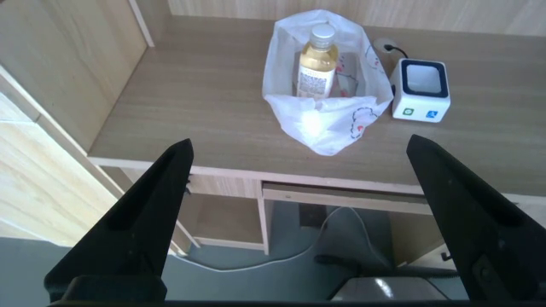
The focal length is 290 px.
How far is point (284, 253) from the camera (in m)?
1.13
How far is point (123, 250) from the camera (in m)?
0.08
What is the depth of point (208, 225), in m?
1.09
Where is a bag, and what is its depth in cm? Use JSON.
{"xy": [327, 122], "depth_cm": 45.5}
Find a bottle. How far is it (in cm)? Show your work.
Position in the image: (319, 52)
Endpoints: (299, 58), (335, 63)
Size in the image = √((335 - 299)² + (63 - 58)²) = 36 px
True size ≈ 5.9 cm
Distance = focal length · true size / size in the image = 290 · 5.9 / 36 = 47.5 cm
